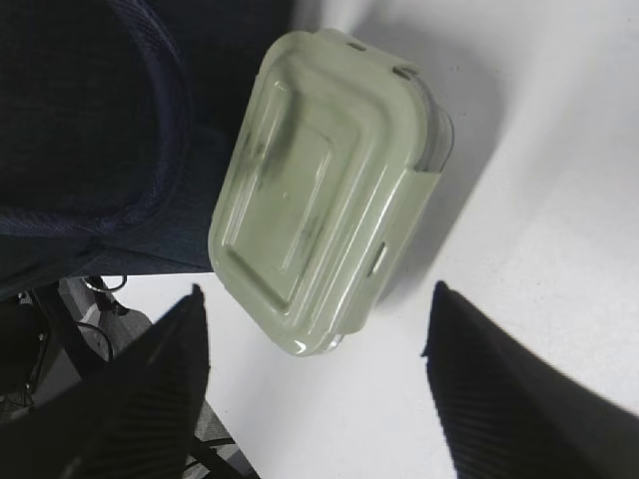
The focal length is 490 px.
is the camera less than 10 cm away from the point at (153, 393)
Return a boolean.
true
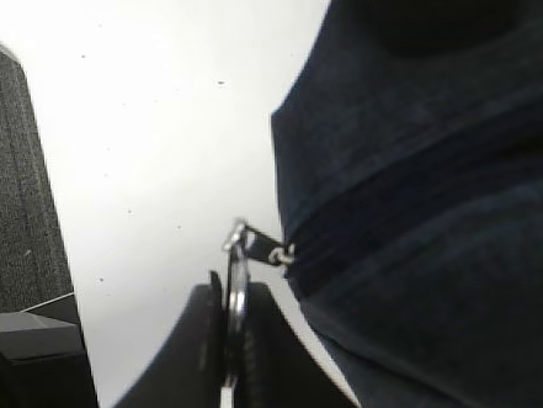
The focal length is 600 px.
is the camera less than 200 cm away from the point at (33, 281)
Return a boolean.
true
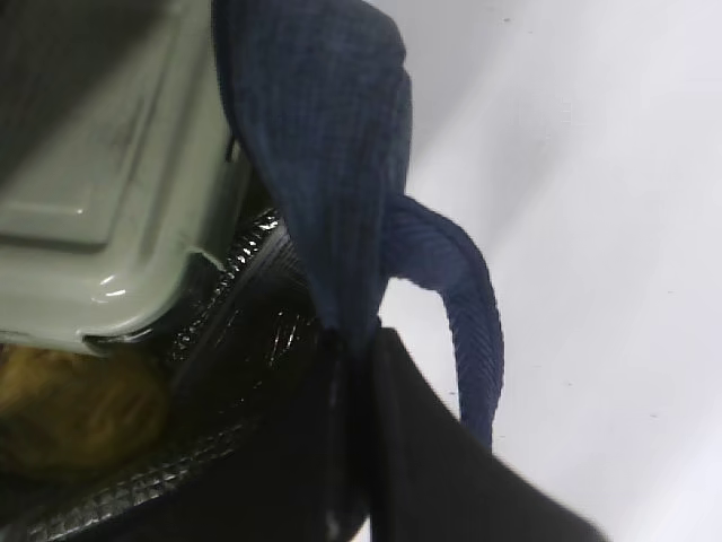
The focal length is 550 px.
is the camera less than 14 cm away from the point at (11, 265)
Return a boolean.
false
